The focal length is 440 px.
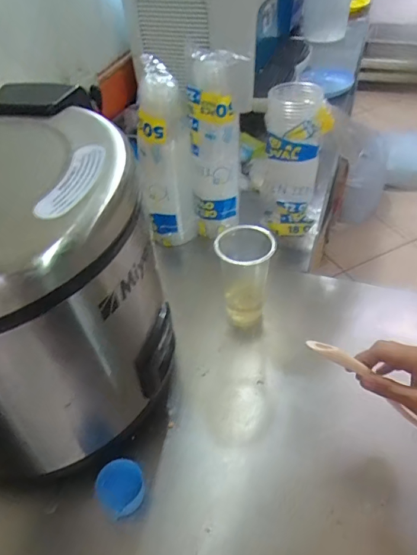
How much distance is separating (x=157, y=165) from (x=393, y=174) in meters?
1.978

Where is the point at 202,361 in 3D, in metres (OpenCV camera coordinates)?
(-0.009, 0.135, 0.706)

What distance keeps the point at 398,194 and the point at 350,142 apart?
1754 mm

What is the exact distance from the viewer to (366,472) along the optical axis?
56.9 cm

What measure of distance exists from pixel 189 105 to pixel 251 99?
54.6 cm

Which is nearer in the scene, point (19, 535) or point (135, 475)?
point (135, 475)

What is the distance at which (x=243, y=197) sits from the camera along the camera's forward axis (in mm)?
1050

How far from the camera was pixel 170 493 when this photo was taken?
0.565 meters

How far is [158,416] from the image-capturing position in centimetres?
64.3

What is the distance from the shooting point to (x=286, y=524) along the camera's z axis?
0.531 m

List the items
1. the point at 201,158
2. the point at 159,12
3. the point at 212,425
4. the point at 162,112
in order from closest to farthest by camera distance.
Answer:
the point at 212,425 → the point at 162,112 → the point at 201,158 → the point at 159,12

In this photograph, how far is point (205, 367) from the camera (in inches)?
27.44

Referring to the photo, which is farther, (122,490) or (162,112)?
(162,112)

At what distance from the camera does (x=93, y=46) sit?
1.197m

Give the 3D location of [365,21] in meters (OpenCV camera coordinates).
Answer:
(0.717, -1.171, 1.996)

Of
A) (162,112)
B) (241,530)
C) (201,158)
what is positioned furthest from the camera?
(201,158)

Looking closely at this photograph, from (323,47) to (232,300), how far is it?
1560 mm

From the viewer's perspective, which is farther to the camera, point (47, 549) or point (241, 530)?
point (47, 549)

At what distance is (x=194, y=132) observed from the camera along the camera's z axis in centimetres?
78.4

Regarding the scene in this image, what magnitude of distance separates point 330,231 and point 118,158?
201.3cm

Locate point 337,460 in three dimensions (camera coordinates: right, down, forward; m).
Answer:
(0.172, 0.244, 0.581)

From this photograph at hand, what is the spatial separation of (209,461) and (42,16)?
114.9 centimetres

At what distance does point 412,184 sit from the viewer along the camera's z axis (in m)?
2.534
